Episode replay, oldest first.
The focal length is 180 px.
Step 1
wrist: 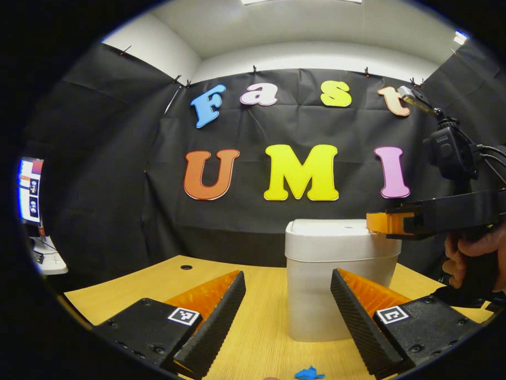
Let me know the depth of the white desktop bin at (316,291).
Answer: 8.0 inches
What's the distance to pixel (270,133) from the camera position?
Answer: 33.8 inches
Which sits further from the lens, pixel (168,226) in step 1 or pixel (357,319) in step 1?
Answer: pixel (168,226) in step 1
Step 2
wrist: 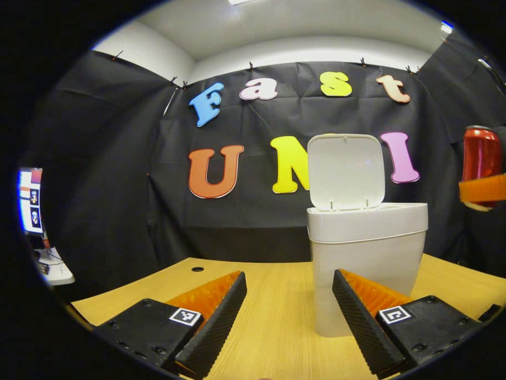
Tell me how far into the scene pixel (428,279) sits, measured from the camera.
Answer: 9.7 inches
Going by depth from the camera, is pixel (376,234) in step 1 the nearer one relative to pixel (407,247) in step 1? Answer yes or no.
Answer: yes
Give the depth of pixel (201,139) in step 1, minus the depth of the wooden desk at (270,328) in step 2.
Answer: 27.2 inches
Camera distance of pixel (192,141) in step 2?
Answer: 36.3 inches
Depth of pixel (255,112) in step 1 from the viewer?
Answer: 35.5 inches
